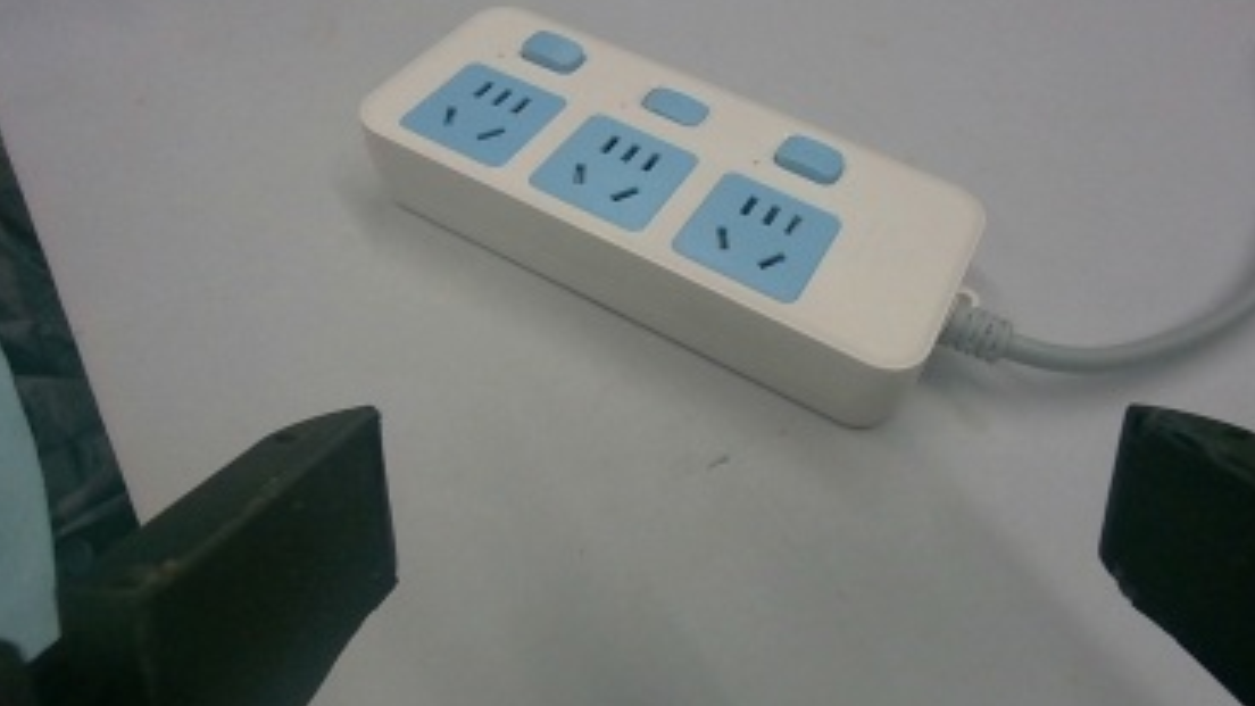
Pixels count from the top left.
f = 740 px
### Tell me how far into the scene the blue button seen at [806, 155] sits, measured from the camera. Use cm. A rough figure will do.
20 cm.

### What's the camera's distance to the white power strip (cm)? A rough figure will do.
18 cm.

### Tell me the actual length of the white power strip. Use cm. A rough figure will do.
16 cm.

